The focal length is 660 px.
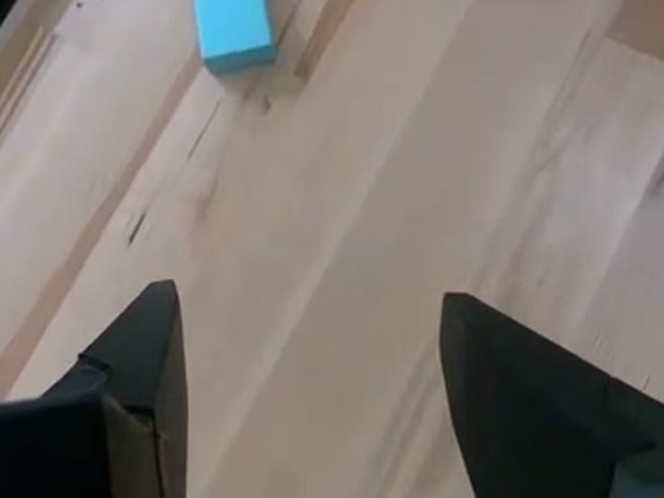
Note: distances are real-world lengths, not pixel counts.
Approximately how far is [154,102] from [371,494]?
173 millimetres

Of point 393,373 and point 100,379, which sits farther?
point 393,373

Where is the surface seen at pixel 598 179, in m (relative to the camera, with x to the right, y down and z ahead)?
(0.097, -0.026, 0.243)

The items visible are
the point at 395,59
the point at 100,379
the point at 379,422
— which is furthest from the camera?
the point at 395,59

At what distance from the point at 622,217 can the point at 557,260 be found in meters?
0.028

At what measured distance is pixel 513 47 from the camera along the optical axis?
254 millimetres

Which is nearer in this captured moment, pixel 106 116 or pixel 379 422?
pixel 379 422

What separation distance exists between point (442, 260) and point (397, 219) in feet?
0.073

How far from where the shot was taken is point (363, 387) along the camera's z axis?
0.239 metres

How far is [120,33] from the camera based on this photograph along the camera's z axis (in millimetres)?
273

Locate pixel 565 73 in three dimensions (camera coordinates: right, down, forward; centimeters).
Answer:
(8.9, -6.7, 25.0)

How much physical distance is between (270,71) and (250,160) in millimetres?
38

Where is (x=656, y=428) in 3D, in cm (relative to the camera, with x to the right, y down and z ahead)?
(3.1, 1.7, 6.5)

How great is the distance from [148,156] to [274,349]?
0.306ft

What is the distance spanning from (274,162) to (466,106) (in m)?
0.078

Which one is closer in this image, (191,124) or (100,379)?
(100,379)

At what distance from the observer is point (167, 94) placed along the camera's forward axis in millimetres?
267

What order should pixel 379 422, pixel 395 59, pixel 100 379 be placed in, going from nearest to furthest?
1. pixel 100 379
2. pixel 379 422
3. pixel 395 59

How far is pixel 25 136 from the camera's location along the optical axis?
10.64 inches

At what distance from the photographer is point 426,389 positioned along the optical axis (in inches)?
9.32

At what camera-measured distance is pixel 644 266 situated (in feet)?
0.774

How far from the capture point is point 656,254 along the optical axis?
0.775 ft

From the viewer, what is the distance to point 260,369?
24.4 centimetres
